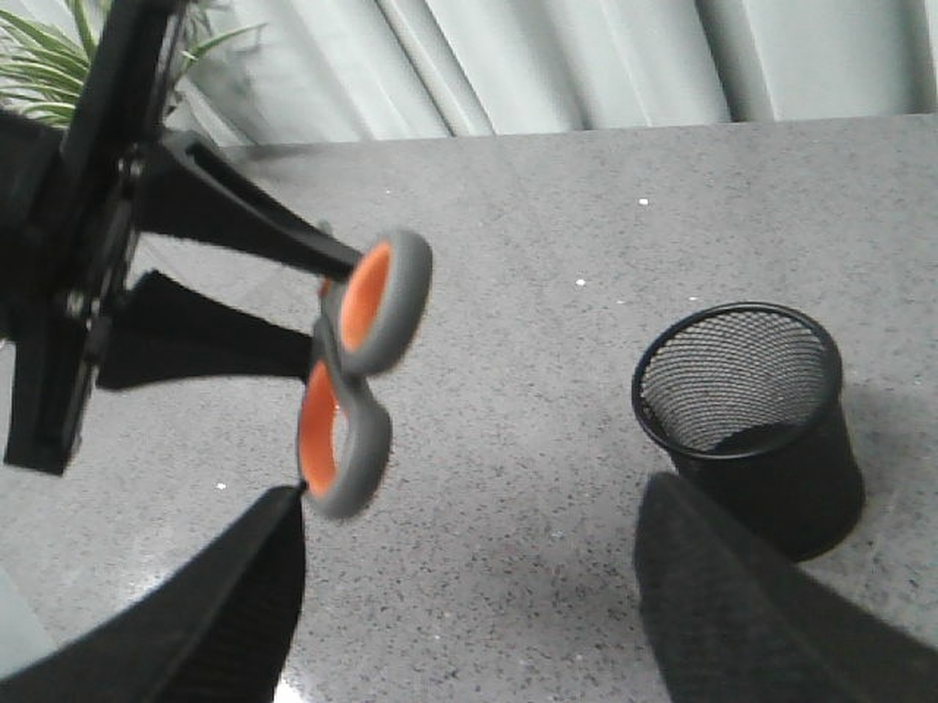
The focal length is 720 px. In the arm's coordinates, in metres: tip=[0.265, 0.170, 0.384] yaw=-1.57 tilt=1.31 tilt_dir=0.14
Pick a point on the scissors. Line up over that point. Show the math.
Scissors: at (373, 311)
Spot straight below the gripper: below the image
Gap right in the image ≈ -0.027 m
Gap up in the image ≈ 0.077 m
Image right, in the arm's axes = (cos(yaw), sin(yaw)) = (cos(-1.57), sin(-1.57)) = (0.001, -1.000)
Image up, in the arm's axes = (-sin(yaw), cos(yaw)) = (1.000, 0.001)
Move = gap right × image right + gap up × image up = -0.027 × (0.001, -1.000) + 0.077 × (1.000, 0.001) = (0.077, 0.027) m
Target = tip + move = (0.265, 0.170) + (0.077, 0.027) = (0.342, 0.197) m
Distance to move = √(0.077² + 0.027²) = 0.082 m
Lined up already (within 0.02 m)? 0.082 ≥ 0.02, so no
